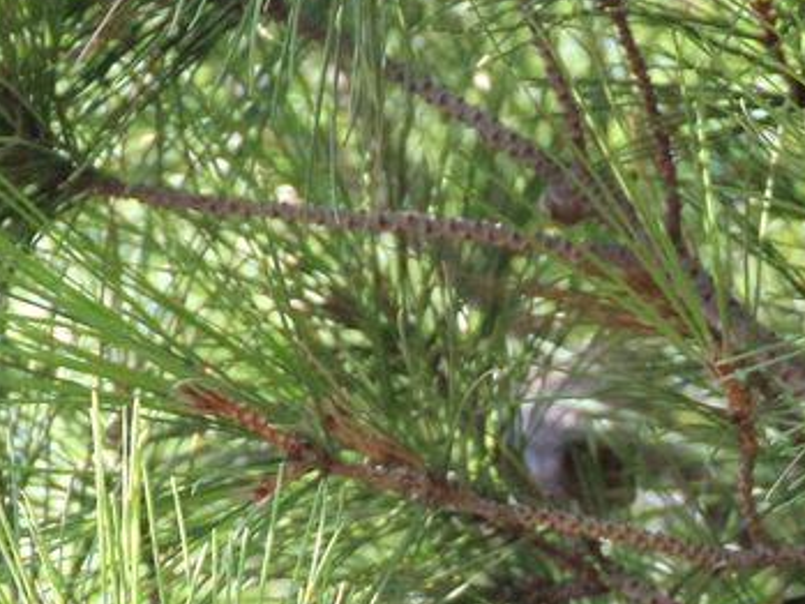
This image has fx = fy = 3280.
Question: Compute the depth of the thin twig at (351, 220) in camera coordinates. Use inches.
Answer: approximately 25 inches

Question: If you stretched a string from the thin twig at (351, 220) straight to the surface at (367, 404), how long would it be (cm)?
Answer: approximately 4 centimetres

